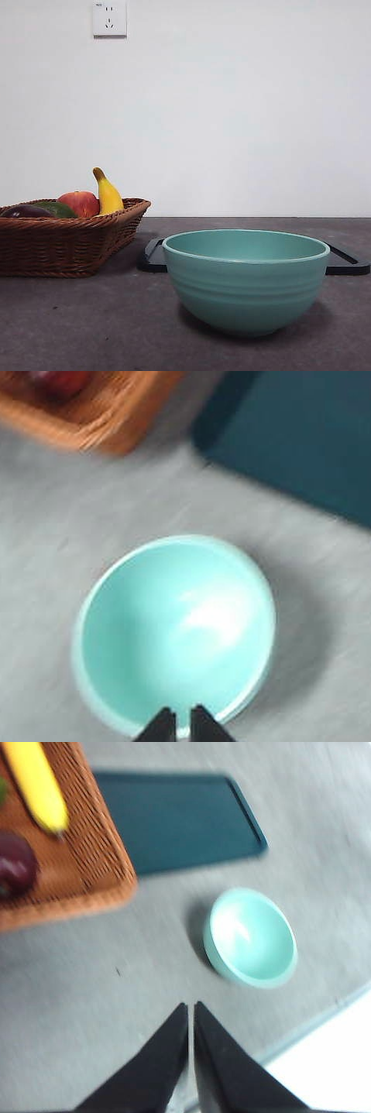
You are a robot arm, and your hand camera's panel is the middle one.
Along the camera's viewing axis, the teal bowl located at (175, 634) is 41 cm out.
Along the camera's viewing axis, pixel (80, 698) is 42 cm out.
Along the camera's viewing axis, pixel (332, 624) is 38 cm out.
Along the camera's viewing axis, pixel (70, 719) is 41 cm out.
